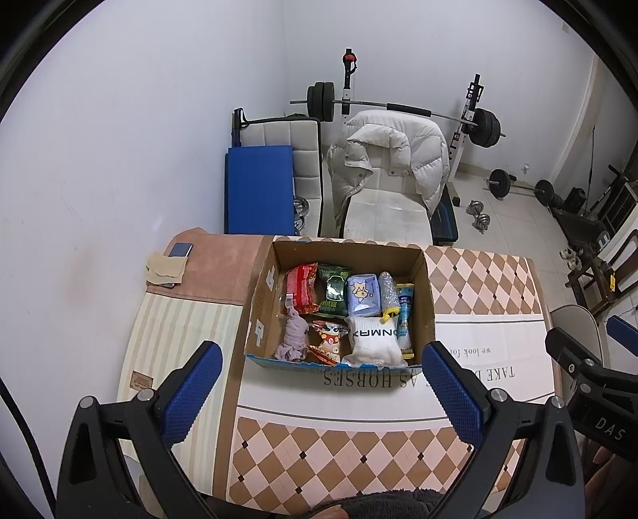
<question>Depth to the point at [393, 182], please. Answer in a sentence.</question>
<answer>From the lens, the point at [393, 182] is about 1217 mm away.</answer>
<question>Need depth of the point at [164, 403] from the camera. Answer in a sentence.</question>
<answer>The distance from the camera to the point at [164, 403] is 65 mm.</answer>
<question>how far apart the point at [393, 182] and the point at [429, 102]
Answer in a sentence.</question>
<answer>The straight-line distance between the point at [393, 182] and the point at [429, 102] is 1302 mm.</answer>
<question>From the camera, how far is the point at [299, 70]? Answer in a sentence.</question>
<answer>The camera's distance to the point at [299, 70] comes out to 1592 mm.</answer>
<question>Find the distance between the point at [164, 403] and the point at [299, 70]. Answer in a sentence.</question>
<answer>The segment joining the point at [164, 403] and the point at [299, 70] has a length of 2350 mm.</answer>
<question>How far is the point at [299, 124] from where the picture was taken? Answer in a sentence.</question>
<answer>The point at [299, 124] lies at roughly 967 mm from the camera.</answer>
<question>Along the viewing direction, how far away is the point at [224, 226]? Answer in a sentence.</question>
<answer>The range from the camera to the point at [224, 226] is 1067 mm.</answer>
